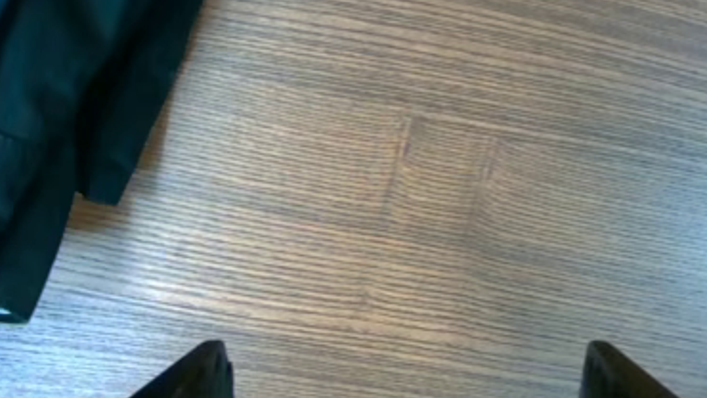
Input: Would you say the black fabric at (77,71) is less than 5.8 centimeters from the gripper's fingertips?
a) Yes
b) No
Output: b
